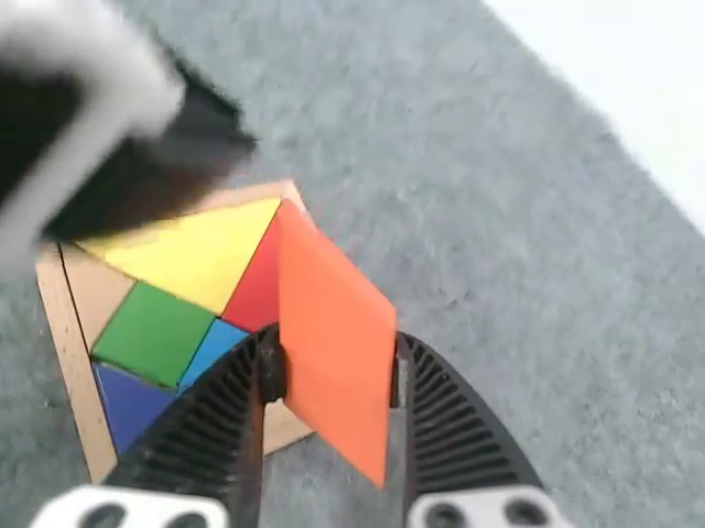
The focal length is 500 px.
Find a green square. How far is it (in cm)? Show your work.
Pixel: (152, 336)
Edges: (112, 316), (192, 356)
Span in the image = √((192 − 112)² + (356 − 316)²) = 89 px
True span ≈ 3.5 cm
Distance = focal length × true span ÷ span in the image = 500 × 3.5 ÷ 89 = 19.7 cm
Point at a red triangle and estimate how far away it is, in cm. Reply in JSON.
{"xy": [250, 310], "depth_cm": 22.0}
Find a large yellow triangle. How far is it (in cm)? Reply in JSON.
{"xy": [194, 255], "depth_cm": 22.2}
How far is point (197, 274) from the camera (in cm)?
21.9
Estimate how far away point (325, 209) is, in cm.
26.7
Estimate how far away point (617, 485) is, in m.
0.26
